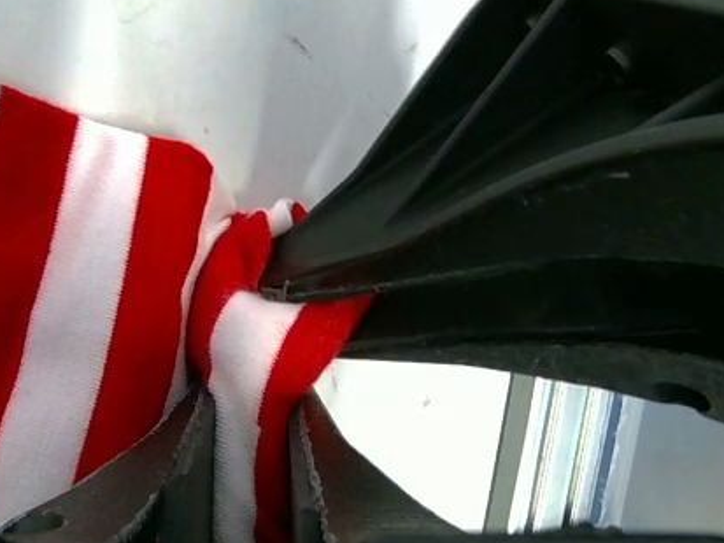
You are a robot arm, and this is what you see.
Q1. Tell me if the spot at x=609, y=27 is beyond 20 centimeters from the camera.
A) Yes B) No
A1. B

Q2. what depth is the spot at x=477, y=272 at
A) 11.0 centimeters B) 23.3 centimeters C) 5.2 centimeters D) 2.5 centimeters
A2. A

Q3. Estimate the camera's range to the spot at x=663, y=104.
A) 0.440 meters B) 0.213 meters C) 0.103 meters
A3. C

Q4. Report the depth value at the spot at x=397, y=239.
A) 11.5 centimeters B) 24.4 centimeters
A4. A

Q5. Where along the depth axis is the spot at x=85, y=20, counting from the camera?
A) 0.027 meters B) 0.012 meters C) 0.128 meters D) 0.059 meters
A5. C

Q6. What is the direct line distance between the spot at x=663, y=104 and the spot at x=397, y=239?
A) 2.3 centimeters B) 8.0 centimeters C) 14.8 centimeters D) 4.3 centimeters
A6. D

